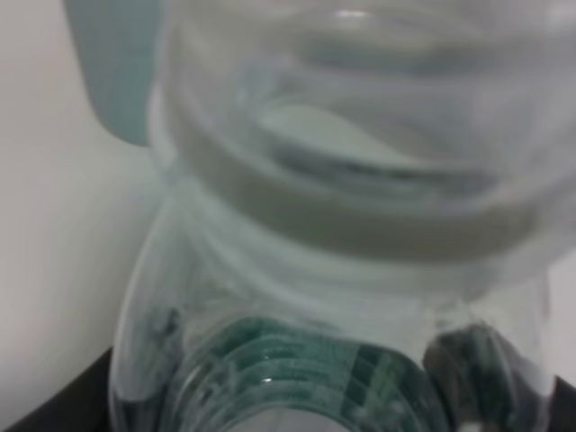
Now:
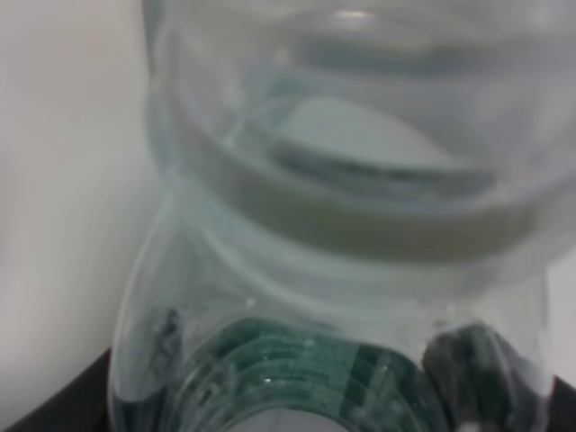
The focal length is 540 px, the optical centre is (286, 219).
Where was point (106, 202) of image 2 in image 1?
[50, 229]
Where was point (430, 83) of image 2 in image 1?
[365, 84]
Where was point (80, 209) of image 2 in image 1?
[24, 237]
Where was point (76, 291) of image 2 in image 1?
[25, 319]
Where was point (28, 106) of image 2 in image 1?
out of view
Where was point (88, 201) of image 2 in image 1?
[32, 228]
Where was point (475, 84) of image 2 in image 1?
[408, 82]
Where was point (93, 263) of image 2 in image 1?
[39, 290]
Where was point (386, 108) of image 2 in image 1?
[324, 112]
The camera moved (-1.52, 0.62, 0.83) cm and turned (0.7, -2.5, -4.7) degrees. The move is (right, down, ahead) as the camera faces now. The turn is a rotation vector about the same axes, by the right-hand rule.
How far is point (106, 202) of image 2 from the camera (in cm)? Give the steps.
Match in image 1: (50, 229)
Lens distortion: small
Without the rotation = (50, 229) rotated by (-0.7, 2.5, 4.7) degrees = (77, 217)
Disparity in x = 77 - 106 = -29 px
Pixels from centre = 77 - 286 = -209 px
Depth = (focal length * move right - pixels from centre * move ahead) / disparity = (540 * (-1.52) - (-209) * 0.83) / (-29) = (-820.8 - (-173.47)) / (-29) = -647.33 / (-29) = 22.3 cm
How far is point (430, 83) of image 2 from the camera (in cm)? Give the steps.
Match in image 1: (365, 84)
Lens distortion: small
Without the rotation = (365, 84) rotated by (-0.7, 2.5, 4.7) degrees = (400, 98)
Disparity in x = 400 - 430 = -30 px
Pixels from centre = 400 - 286 = 114 px
Depth = (focal length * move right - pixels from centre * move ahead) / disparity = (540 * (-1.52) - 114 * 0.83) / (-30) = (-820.8 - 94.62) / (-30) = -915.42 / (-30) = 30.5 cm
